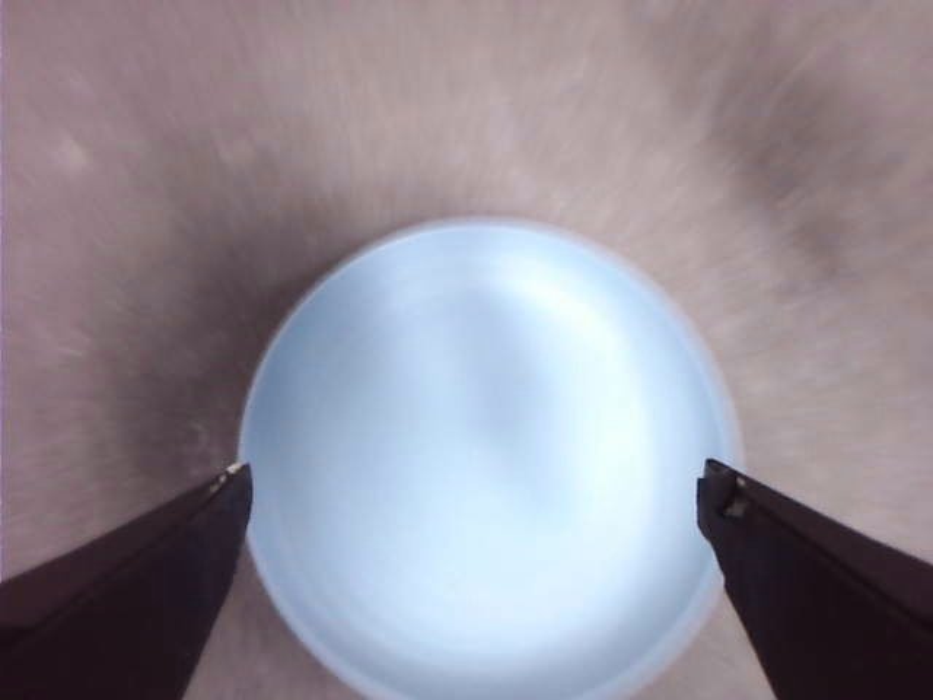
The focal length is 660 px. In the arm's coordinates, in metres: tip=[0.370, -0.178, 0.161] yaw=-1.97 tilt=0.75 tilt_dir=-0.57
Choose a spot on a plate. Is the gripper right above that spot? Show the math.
Plate: at (487, 414)
Spot straight below the gripper: (423, 553)
Gap right in the picture ≈ 0.027 m
Gap up in the picture ≈ 0.058 m
Picture right, in the arm's axes = (cos(yaw), sin(yaw)) = (cos(-1.97), sin(-1.97)) = (-0.389, -0.921)
Picture up, in the arm's axes = (-sin(yaw), cos(yaw)) = (0.921, -0.389)
Move = gap right * picture right + gap up * picture up = 0.027 * (-0.389, -0.921) + 0.058 * (0.921, -0.389) = (0.043, -0.047) m
Target = tip + move = (0.370, -0.178) + (0.043, -0.047) = (0.413, -0.225) m
Length of the move = sqrt(0.043^2 + (-0.047)^2) = 0.064 m
Lined up (within 0.02 m)? 0.064 >= 0.02, so no
